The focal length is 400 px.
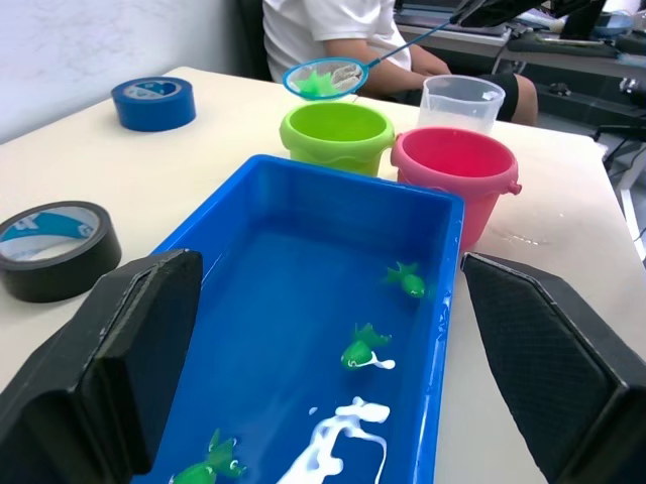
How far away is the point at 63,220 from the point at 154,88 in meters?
0.354

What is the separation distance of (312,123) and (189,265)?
1.177 ft

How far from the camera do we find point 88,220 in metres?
0.336

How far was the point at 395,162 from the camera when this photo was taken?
35.4cm

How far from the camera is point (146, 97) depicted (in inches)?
23.62

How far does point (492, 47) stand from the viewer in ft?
3.741

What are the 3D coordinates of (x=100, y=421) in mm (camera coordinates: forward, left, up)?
(55, 30, -25)

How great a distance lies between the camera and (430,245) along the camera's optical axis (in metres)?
0.324

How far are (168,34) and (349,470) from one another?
0.818 meters

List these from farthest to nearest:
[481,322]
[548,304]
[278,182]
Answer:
[278,182] → [481,322] → [548,304]

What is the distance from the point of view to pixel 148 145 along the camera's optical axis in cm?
53.8

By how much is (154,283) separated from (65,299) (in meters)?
0.286

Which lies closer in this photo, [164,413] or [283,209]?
[164,413]

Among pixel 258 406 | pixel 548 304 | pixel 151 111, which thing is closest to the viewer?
pixel 548 304

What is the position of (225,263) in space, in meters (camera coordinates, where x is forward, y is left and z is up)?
(0.327, 0.077, -0.018)

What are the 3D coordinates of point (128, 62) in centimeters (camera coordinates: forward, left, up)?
(69.6, 33.5, 31.5)

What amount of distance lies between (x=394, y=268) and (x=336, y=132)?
17.6 centimetres

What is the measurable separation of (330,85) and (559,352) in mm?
413

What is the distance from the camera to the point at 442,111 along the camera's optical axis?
0.423 metres

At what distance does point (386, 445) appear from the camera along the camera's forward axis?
21.0 cm

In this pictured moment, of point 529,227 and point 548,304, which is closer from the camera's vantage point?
point 548,304

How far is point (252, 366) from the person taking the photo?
0.250 m

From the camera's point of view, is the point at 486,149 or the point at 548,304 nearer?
the point at 548,304
